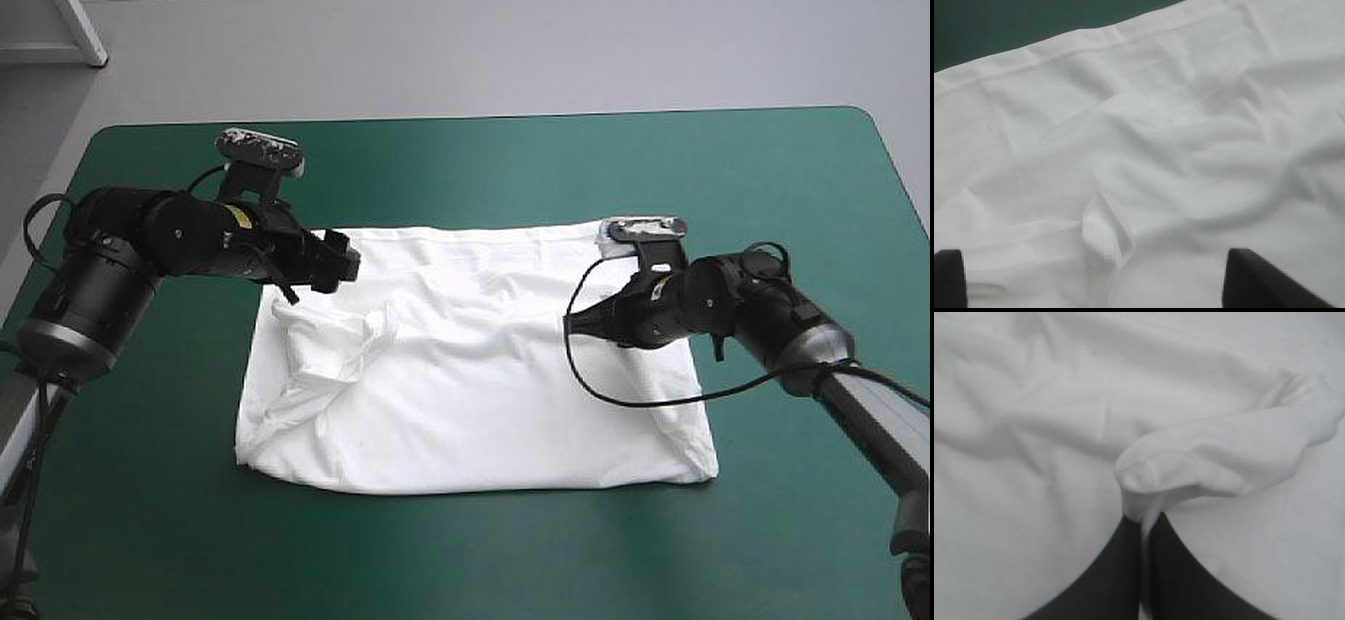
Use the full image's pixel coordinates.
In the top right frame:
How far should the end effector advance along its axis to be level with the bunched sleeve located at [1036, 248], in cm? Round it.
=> Around 18 cm forward.
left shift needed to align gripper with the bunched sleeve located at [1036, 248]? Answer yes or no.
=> Yes
